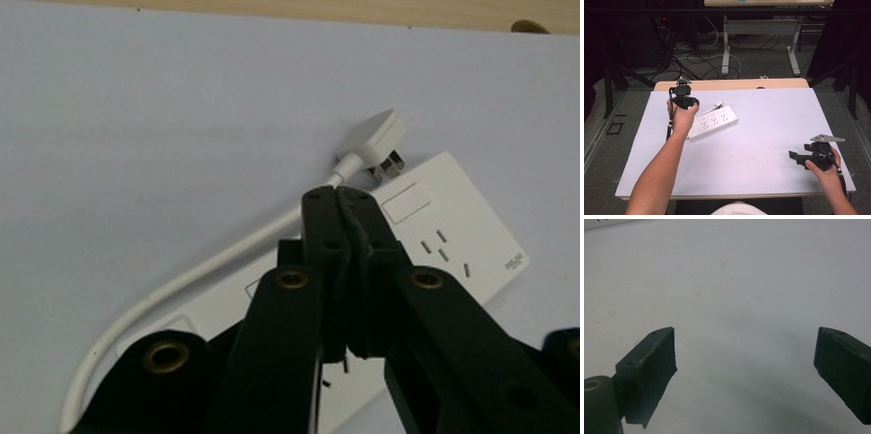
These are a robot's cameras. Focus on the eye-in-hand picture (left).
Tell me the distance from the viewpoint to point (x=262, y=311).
about 6.7 cm
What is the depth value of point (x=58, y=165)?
about 21.9 cm
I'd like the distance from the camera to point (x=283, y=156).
about 24.5 cm
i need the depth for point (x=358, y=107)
about 26.8 cm
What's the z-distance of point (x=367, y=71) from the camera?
about 28.0 cm
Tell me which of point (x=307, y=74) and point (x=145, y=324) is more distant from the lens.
point (x=307, y=74)
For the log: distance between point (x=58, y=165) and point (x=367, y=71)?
about 20.6 cm
